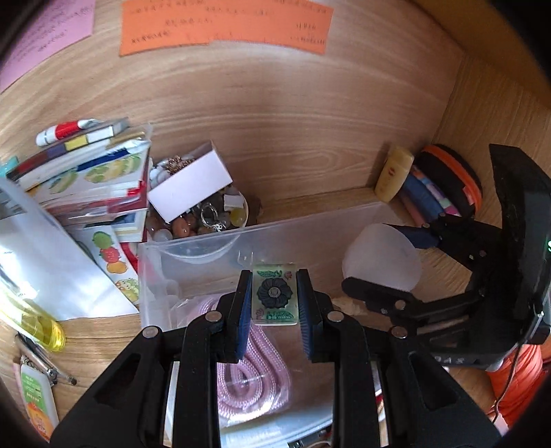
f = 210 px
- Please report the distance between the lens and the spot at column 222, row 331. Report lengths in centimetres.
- about 7.5 cm
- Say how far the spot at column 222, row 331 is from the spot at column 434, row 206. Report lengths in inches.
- about 13.9 in
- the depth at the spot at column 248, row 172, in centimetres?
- about 26.4 cm
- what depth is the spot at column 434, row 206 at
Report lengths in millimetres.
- about 275 mm
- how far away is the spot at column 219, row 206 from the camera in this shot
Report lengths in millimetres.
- about 207 mm
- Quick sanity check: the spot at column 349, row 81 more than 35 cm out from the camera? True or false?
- false
